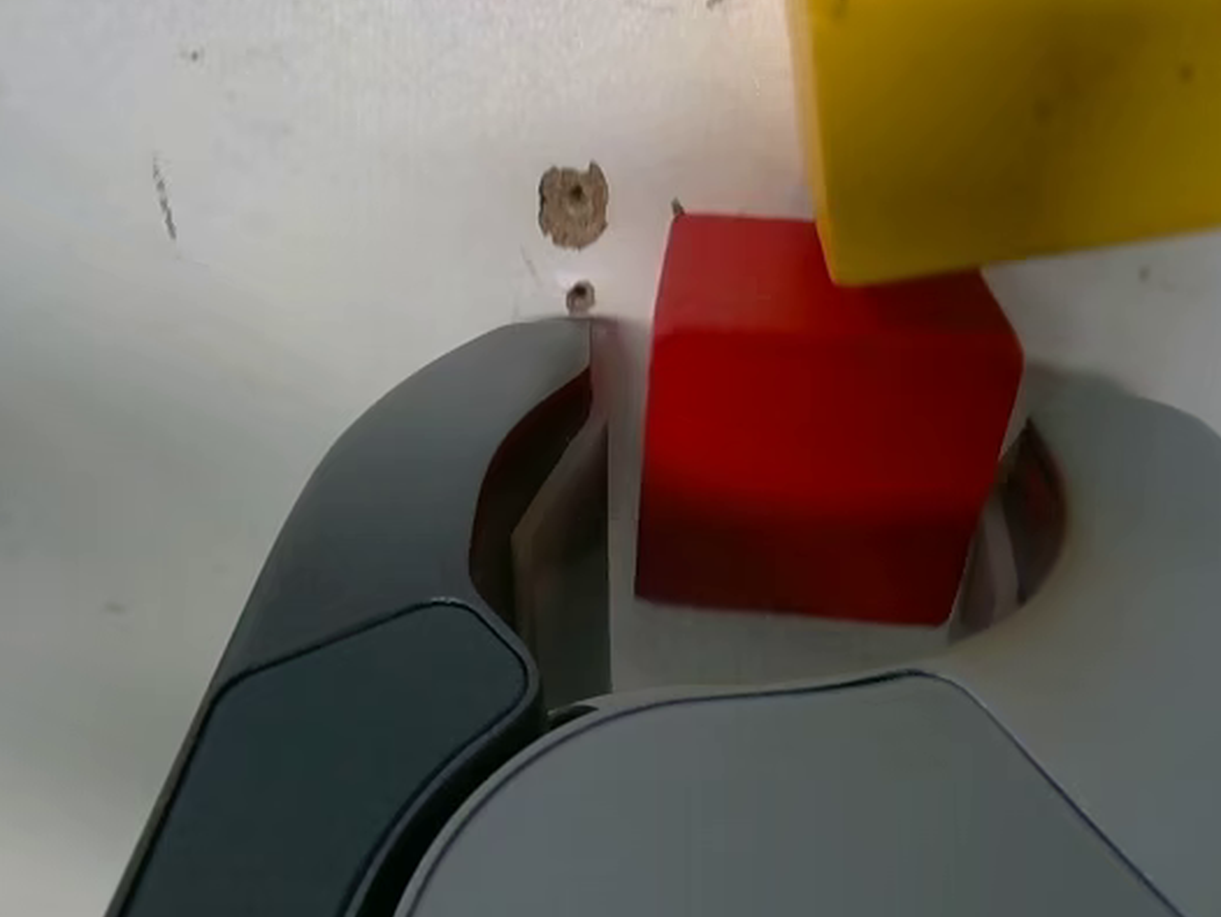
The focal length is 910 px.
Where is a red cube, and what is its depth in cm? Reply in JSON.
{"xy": [813, 432], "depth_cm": 10.0}
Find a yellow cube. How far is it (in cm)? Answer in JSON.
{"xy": [1034, 66], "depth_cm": 7.9}
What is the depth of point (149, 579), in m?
0.186
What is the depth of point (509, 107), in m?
0.127
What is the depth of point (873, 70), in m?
0.081
